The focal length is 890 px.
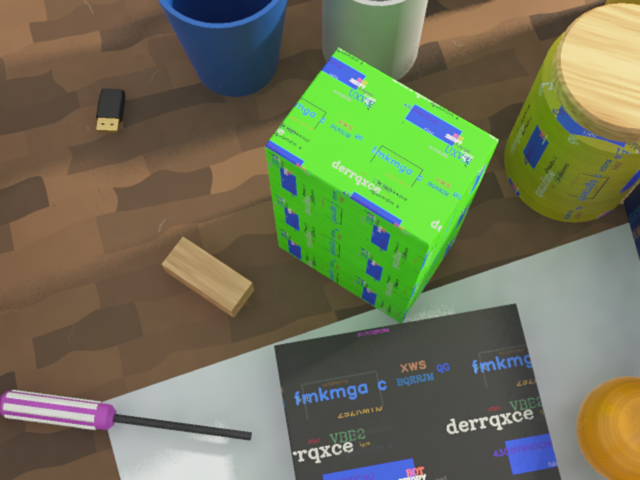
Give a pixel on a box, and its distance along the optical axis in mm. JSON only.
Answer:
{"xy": [373, 182], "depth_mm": 428}

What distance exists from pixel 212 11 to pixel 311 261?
0.627ft

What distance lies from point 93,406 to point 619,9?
37.7 cm

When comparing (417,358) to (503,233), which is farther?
(503,233)

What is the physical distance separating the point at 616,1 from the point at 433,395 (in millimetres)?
283

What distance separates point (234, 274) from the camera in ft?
1.833

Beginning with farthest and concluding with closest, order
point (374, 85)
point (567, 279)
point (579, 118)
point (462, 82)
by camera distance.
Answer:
point (462, 82)
point (567, 279)
point (579, 118)
point (374, 85)

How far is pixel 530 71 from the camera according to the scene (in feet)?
2.049

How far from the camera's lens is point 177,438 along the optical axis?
1.780 feet

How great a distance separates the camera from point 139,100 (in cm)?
61.8

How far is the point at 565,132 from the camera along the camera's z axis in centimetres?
48.7

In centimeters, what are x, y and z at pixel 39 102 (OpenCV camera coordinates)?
(-19.4, -9.5, 61.7)

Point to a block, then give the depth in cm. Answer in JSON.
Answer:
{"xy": [208, 277], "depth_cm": 55.8}

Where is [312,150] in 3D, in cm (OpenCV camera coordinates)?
(-0.4, -4.3, 43.3)

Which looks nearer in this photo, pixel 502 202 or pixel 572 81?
pixel 572 81

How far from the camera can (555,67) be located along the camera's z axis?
0.479 metres

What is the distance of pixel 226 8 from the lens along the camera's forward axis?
2.027 ft

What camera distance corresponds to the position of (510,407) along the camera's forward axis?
0.525m

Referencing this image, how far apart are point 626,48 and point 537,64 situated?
15.0 cm
